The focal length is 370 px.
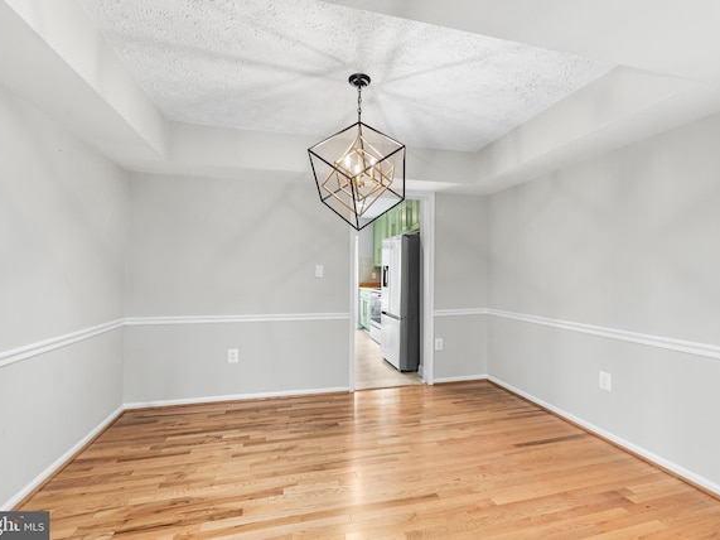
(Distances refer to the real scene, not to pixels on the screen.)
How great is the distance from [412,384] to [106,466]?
108 inches

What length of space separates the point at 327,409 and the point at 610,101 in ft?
10.0

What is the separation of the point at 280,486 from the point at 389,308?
300 centimetres

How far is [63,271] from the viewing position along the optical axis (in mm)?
2360

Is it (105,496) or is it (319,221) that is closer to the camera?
(105,496)

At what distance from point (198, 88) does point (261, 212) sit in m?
1.35

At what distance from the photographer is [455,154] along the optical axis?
11.8 feet

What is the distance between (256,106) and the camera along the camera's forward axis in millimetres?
2684

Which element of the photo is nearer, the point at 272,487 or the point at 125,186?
the point at 272,487

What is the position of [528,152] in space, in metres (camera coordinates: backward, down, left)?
(-2.89, -0.92, -1.32)

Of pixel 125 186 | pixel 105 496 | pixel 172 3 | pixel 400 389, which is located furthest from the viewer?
pixel 400 389

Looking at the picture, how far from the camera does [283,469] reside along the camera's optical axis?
2303mm

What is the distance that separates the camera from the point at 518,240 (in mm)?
3711

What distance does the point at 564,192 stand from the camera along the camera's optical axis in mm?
3135

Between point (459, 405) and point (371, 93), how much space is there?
8.85 feet

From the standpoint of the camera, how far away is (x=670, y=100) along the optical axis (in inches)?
75.1

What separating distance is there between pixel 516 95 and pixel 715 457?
2418 mm

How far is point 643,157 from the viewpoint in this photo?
2.46 m

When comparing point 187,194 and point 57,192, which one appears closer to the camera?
point 57,192

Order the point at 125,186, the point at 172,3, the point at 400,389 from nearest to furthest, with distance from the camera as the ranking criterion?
the point at 172,3, the point at 125,186, the point at 400,389

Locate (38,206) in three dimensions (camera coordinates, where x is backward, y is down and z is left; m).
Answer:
(-2.10, -0.35, 1.78)

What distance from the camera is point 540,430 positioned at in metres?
2.87

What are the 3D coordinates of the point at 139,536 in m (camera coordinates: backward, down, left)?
(-1.72, 1.21, 1.00)
